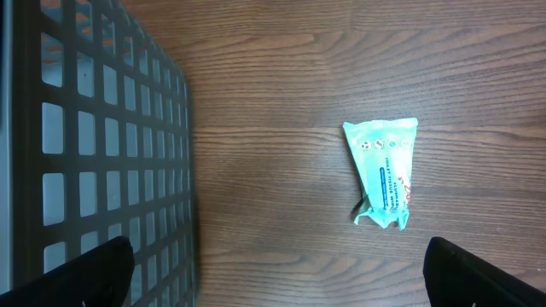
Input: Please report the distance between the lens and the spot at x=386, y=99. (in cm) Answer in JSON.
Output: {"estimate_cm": 34}
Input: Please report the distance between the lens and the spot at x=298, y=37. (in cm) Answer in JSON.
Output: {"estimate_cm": 36}
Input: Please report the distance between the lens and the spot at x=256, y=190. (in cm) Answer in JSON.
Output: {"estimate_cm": 36}
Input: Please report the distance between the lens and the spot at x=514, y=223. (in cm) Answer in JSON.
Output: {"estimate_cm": 32}
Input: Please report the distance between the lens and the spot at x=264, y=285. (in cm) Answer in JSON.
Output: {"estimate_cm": 36}
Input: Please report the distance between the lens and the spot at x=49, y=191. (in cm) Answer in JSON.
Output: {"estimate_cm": 14}
